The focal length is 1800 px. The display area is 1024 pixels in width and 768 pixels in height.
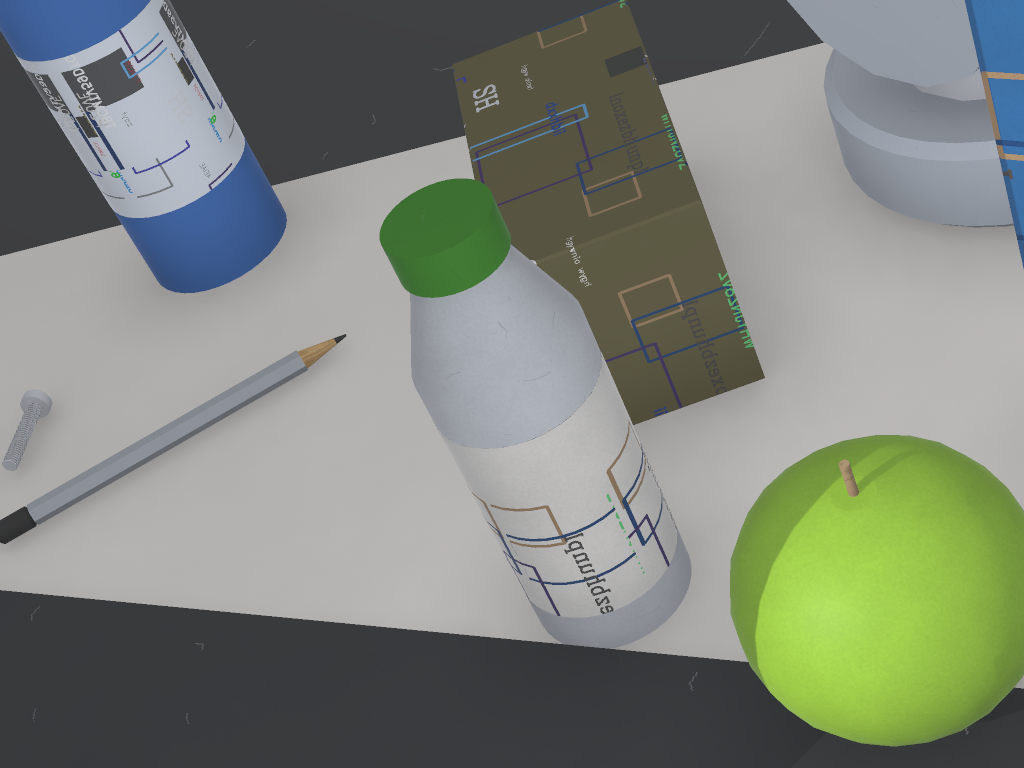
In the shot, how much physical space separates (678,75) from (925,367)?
1.225ft

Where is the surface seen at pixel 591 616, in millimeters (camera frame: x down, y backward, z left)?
(65, -503, -22)

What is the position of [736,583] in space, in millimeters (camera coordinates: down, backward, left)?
(49, -438, -55)

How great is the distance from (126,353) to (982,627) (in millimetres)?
403

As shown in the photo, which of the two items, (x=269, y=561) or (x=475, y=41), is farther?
(x=475, y=41)

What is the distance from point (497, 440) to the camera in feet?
1.504

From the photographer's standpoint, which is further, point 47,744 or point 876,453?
point 47,744

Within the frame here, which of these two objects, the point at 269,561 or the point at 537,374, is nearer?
the point at 537,374

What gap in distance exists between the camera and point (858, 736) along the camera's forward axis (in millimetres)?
429

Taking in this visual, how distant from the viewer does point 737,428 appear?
0.559 meters

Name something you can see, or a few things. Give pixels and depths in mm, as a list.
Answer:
- bolt (33,411): 689 mm
- box (608,205): 538 mm

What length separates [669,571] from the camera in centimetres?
50.7

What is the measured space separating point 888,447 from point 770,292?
173 millimetres

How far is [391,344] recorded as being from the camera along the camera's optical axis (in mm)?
653

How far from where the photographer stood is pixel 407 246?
0.436 metres

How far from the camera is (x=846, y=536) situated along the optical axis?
0.415 m

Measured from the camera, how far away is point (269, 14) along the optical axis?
0.883 metres
